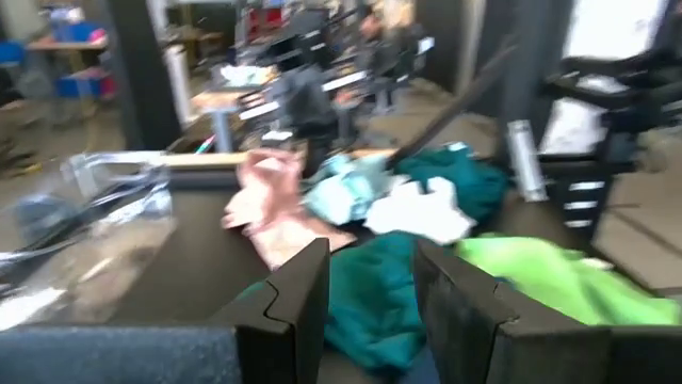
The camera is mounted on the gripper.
### How far does the surface at <379, 114> lie from the point of view of this shot?
about 3.42 m

### How far does the surface at <287, 102> lie from the point of view of this shot?
about 0.42 m

### How far does the surface at <438, 76> lie from the point of view of this shot?
about 4.51 m

### How far does the surface at <32, 17> lie from the point of view of this shot?
about 3.67 m

